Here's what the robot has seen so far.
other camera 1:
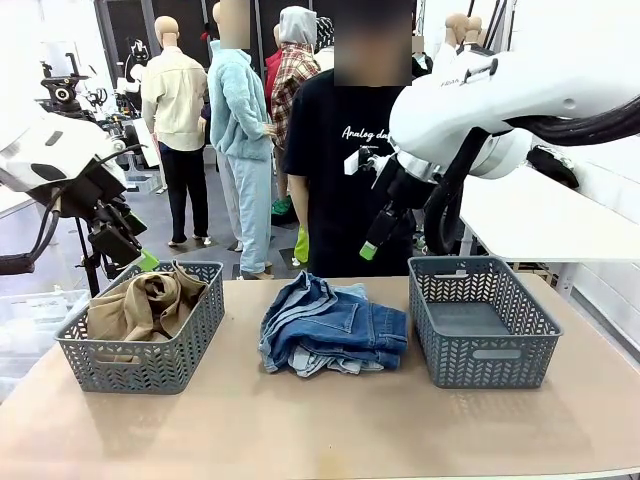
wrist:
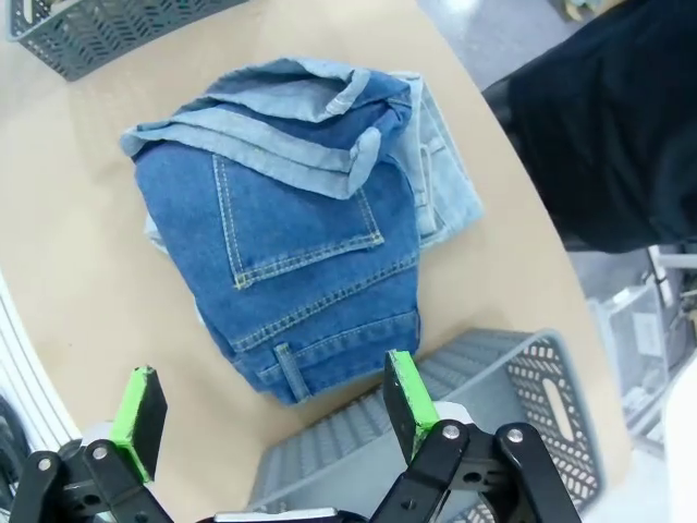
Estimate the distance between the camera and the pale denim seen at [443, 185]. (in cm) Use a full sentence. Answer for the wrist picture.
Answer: Relative to the camera, the pale denim seen at [443, 185] sits at a depth of 38.6 cm.
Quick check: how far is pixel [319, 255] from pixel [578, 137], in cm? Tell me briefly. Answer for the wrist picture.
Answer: Straight-line distance, pixel [319, 255] to pixel [578, 137]: 37.0 cm.
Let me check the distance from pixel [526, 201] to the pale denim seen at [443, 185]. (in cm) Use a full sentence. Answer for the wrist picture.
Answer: As the crow flies, pixel [526, 201] to the pale denim seen at [443, 185] is 12.0 cm.
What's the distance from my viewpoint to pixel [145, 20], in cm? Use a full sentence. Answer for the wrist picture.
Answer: Pixel [145, 20] sits 32.2 cm from the camera.
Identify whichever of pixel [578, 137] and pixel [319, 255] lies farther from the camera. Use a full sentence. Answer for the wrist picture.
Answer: In terms of distance to the camera, between pixel [578, 137] and pixel [319, 255] the larger belongs to pixel [578, 137].
